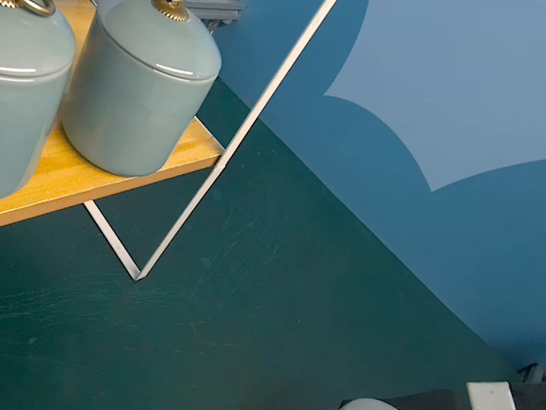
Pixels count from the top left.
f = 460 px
Prompt: From the camera, how far is pixel (299, 220)?
Response: about 650 mm

Prompt: Pick the farther one: pixel (38, 282) or pixel (324, 341).
Response: pixel (324, 341)

Prompt: depth check: pixel (101, 286) beyond pixel (55, 343)?
Response: yes

Prompt: Distance, pixel (38, 282) to pixel (55, 343)?
Response: about 52 mm

Prompt: Going by depth from the camera, is pixel (391, 272) the nearer one relative to pixel (55, 359)?
Response: no

Prompt: What is the Euclidean distance between pixel (324, 341) and pixel (101, 286)?
Response: about 254 mm

